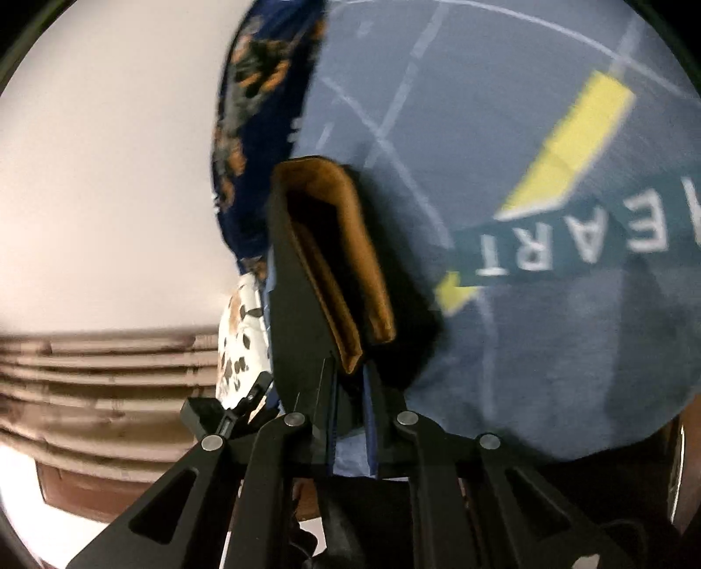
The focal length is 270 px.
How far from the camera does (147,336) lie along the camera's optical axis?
1.049 meters

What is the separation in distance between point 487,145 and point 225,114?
51.8cm

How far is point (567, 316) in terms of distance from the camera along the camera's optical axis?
6.8 cm

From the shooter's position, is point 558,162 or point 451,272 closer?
point 558,162

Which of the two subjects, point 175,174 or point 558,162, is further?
point 175,174

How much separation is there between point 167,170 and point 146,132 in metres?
0.132

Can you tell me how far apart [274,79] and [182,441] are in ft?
4.157

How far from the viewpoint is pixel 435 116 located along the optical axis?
118 millimetres

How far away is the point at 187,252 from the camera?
783mm

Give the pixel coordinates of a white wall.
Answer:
(110, 175)

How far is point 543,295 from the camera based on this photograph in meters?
0.078

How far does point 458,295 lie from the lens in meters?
0.120

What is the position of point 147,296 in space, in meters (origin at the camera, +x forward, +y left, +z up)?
(0.875, 0.819, 0.000)

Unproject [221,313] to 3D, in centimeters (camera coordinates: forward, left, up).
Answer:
(111.4, 56.9, -7.2)

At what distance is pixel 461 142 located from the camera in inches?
4.19

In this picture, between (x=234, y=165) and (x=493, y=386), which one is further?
(x=234, y=165)

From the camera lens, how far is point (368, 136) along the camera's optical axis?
18.7 cm

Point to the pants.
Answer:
[302,297]

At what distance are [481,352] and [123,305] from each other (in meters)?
1.274

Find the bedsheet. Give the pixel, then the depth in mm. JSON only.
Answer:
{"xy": [547, 329], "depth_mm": 76}
